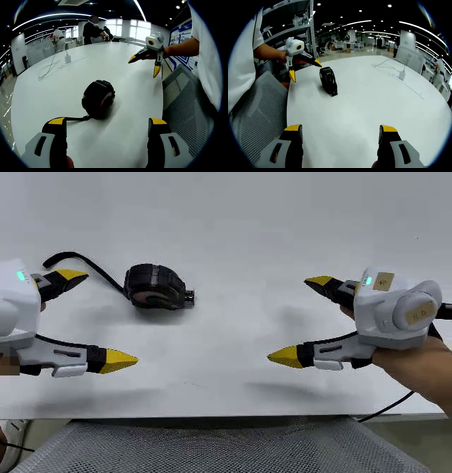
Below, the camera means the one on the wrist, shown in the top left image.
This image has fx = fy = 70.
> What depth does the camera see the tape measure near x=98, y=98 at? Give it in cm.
14.2 cm
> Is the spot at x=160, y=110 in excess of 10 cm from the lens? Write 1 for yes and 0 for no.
1
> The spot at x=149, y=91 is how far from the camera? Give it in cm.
28.0 cm
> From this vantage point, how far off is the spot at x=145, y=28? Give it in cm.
373.5 cm
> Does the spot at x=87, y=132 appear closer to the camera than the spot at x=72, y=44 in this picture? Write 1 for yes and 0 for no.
1
